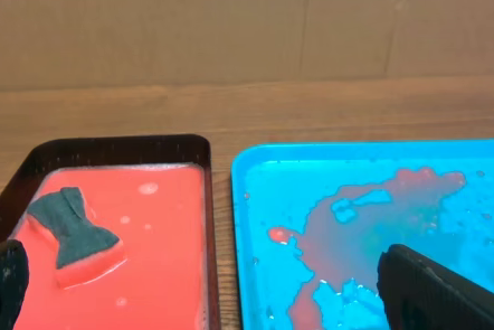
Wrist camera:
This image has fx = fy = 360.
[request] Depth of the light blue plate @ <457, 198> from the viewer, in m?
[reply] 0.347 metres
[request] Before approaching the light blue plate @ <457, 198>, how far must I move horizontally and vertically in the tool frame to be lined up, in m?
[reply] 0.245 metres to the right, 0.139 metres down
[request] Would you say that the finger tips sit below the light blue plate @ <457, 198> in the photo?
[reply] yes
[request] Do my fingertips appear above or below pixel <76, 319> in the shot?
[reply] above
